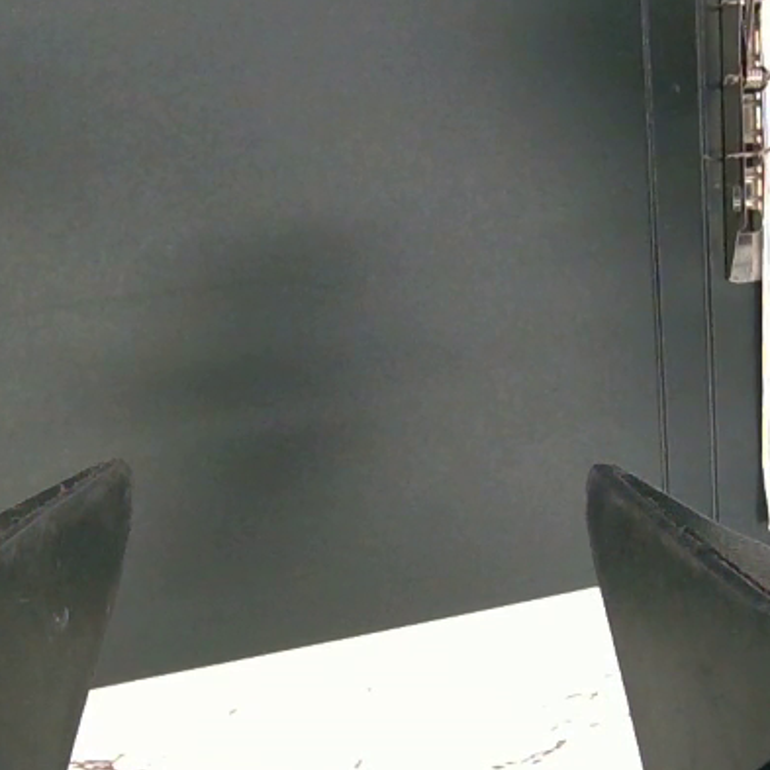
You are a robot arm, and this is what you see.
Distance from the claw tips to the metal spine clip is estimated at 199 millimetres.
